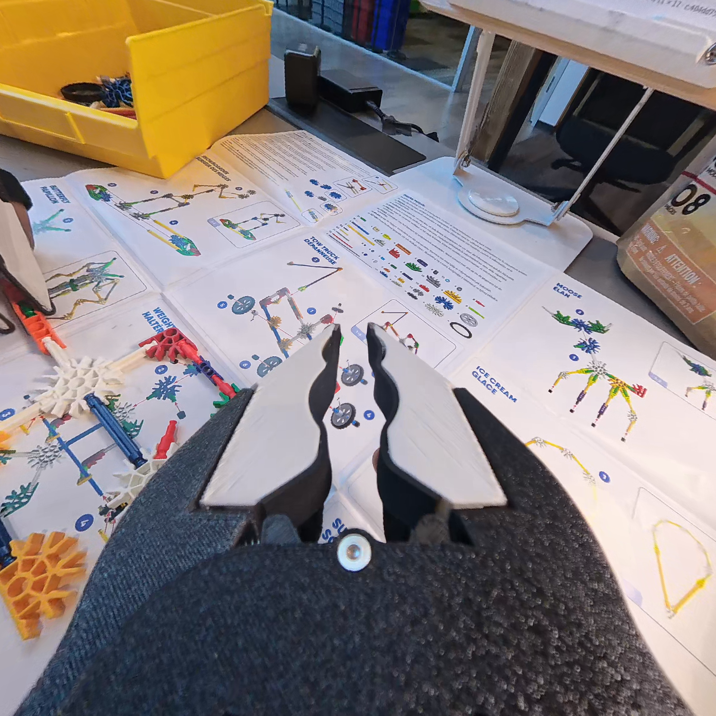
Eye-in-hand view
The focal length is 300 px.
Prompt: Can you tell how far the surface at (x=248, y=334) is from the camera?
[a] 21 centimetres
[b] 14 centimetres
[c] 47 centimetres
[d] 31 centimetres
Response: a

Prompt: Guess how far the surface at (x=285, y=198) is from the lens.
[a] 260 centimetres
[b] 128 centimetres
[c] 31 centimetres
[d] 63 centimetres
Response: c

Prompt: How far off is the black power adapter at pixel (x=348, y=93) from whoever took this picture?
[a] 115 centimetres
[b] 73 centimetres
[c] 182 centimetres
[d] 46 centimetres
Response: d

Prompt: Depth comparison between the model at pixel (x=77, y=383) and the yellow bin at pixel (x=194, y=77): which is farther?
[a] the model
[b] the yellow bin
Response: b

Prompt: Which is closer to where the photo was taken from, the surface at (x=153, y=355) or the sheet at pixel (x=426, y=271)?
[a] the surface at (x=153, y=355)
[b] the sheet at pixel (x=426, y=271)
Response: a

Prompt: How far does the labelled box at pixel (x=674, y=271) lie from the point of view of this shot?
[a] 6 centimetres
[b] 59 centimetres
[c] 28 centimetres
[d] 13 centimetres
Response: c

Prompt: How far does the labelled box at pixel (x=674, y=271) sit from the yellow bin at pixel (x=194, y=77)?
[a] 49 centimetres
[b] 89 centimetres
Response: a

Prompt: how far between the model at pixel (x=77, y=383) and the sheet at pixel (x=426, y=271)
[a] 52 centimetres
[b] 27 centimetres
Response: b

